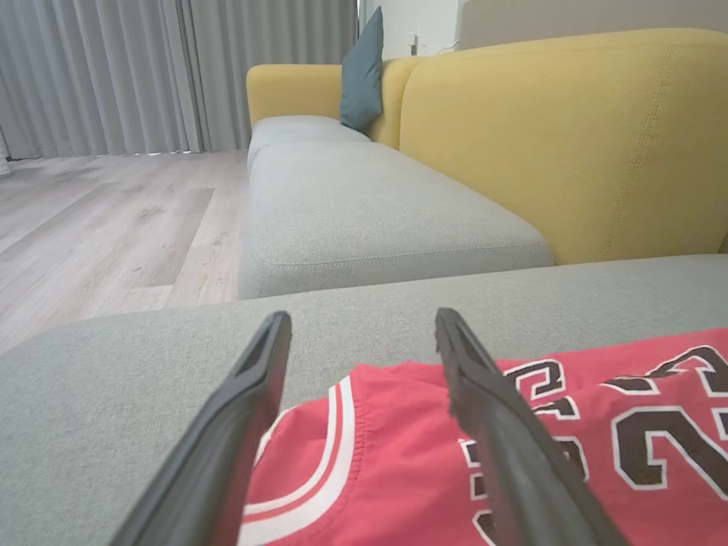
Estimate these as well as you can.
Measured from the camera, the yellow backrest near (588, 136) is 645 millimetres away.
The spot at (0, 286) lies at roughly 1169 millimetres from the camera.
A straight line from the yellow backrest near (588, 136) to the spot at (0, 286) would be 1699 millimetres long.
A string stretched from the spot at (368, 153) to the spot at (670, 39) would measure 837 millimetres.
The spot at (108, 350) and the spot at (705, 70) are 852 millimetres apart.
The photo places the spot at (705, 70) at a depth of 535 millimetres.
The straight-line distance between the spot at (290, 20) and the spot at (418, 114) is 2536 millimetres.
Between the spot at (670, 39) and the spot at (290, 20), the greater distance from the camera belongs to the spot at (290, 20).
